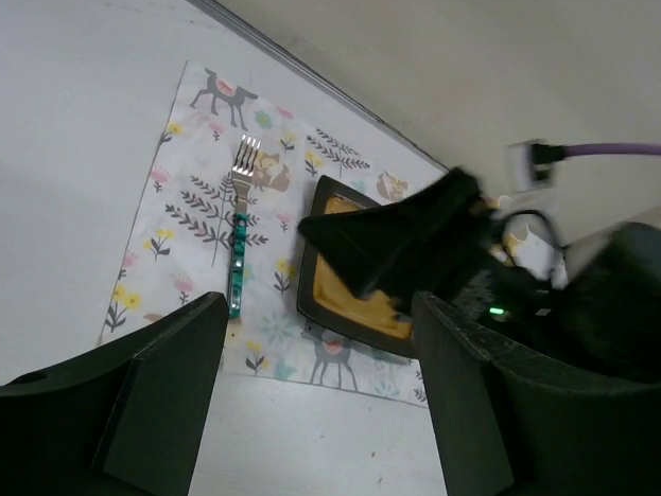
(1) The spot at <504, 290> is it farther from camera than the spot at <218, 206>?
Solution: No.
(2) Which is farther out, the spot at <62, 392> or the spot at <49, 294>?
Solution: The spot at <49, 294>.
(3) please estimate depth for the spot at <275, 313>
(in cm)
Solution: 43.8 centimeters.
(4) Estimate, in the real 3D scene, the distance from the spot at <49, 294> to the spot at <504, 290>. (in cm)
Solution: 33.4 centimeters.
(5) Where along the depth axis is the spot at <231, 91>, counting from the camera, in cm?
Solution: 51.6 centimeters.
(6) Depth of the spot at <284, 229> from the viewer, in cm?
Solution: 48.4 centimeters.
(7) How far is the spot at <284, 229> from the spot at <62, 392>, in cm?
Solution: 42.6 centimeters.
